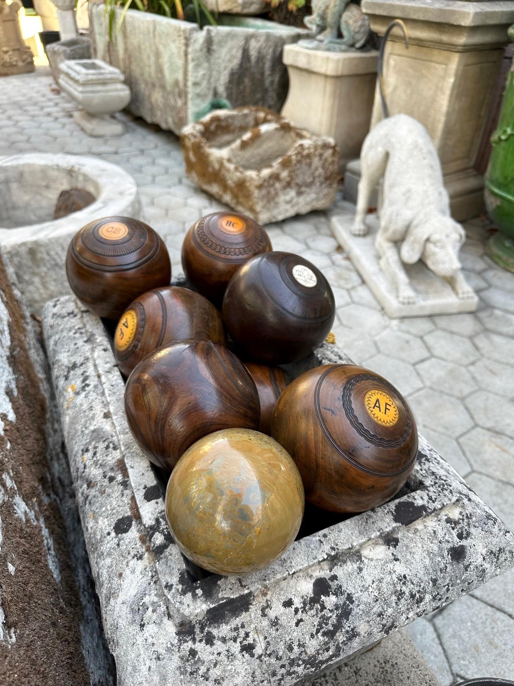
Operator: The dark brown wooden bowl seen at (347, 436) is it farther from camera than the dog statue base seen at (385, 287)? (yes/no)
Robot: No
Operator: From the camera, how far is the spot at pixel (34, 166)? Give it in centimetres.
Robot: 102.6 cm
Operator: Which of the yellow stone sphere seen at (234, 501) or the spot at pixel (91, 472) is the shorter distance from the camera?
Robot: The yellow stone sphere seen at (234, 501)
Operator: Along the viewing direction, how far away is the spot at pixel (507, 209)? Give it in centimetres.
Robot: 122.3 cm
Operator: Checking: how far is the dark brown wooden bowl seen at (347, 436) from the spot at pixel (387, 576)? Give it in centimetres.
Robot: 12.4 cm
Operator: The spot at pixel (387, 576) — depth? Give it in centimetres.
Robot: 53.8 cm
